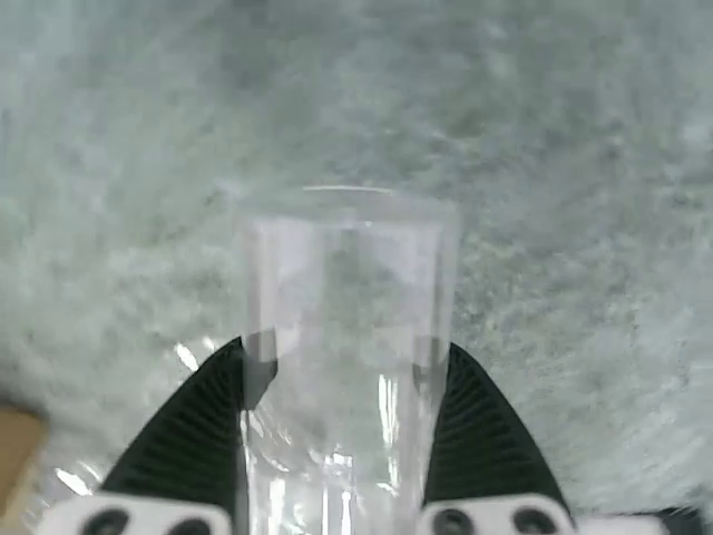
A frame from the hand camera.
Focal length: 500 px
From where the picture was taken, the spot at (513, 479) is about 8.5cm away.
The estimated depth of the spot at (478, 245) from the camera is 17.3cm.
In camera coordinates, the spot at (505, 514) has a depth of 7.6cm.
